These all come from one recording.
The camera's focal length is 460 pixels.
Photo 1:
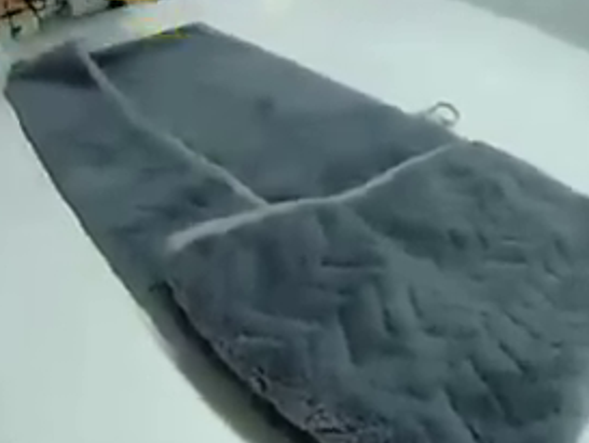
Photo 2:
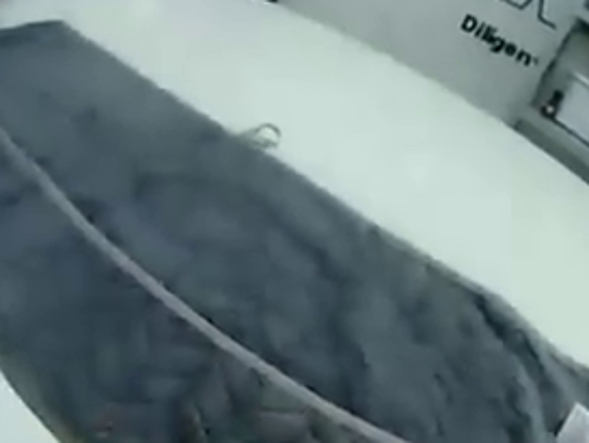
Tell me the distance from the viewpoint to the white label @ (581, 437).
8.4 inches
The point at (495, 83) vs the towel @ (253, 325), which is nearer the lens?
the towel @ (253, 325)
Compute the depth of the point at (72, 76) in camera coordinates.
14.9 inches
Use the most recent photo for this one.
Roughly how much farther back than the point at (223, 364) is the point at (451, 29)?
89.3 inches
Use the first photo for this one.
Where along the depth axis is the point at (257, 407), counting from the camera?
6.2 inches
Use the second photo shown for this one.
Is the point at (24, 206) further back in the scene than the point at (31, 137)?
no
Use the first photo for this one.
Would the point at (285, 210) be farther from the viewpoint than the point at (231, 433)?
yes
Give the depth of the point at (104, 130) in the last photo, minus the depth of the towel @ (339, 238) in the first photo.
4.7 inches
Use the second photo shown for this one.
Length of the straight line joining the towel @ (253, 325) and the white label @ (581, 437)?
8.2 inches
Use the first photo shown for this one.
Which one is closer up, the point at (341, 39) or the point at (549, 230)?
the point at (549, 230)
